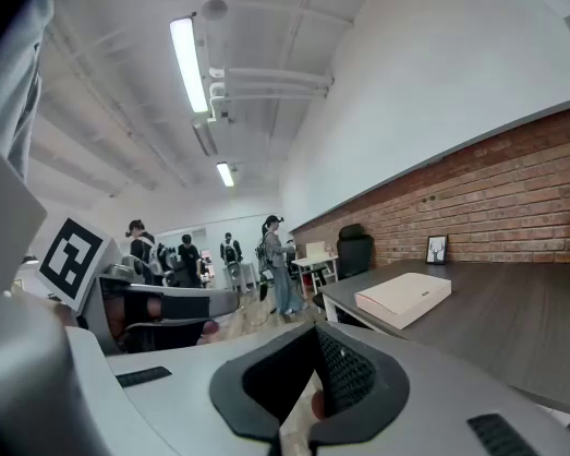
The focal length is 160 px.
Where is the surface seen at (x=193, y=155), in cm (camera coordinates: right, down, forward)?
(-203.2, -158.4, 337.3)

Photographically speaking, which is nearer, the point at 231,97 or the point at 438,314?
the point at 438,314

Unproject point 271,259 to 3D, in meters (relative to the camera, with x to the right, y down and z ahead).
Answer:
(-0.197, 0.452, 2.403)

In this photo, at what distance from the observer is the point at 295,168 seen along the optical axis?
330.1 cm

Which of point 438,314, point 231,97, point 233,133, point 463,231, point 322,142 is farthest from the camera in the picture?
point 233,133

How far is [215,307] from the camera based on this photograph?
5.58 inches

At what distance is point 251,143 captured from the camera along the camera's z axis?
3095 mm

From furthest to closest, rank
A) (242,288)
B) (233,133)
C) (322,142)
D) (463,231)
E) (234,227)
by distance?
(234,227) → (242,288) → (233,133) → (322,142) → (463,231)

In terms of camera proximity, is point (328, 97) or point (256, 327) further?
point (256, 327)

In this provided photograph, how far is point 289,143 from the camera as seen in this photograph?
126.75 inches

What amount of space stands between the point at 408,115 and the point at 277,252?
2146 mm

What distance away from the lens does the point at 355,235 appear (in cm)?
165.2

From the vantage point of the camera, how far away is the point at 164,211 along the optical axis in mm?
4521

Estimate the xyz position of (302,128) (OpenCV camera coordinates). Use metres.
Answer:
(0.244, -1.692, 2.579)

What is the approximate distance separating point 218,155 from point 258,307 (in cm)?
281.8

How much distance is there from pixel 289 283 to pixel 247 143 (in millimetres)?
2629

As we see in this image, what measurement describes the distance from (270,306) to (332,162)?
2.560 m

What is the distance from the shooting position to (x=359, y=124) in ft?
4.054

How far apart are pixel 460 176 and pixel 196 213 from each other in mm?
5455

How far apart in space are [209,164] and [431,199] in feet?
14.221

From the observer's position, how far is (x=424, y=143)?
27.25 inches

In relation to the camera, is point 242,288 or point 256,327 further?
point 242,288

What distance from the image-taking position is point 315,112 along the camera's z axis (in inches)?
79.42
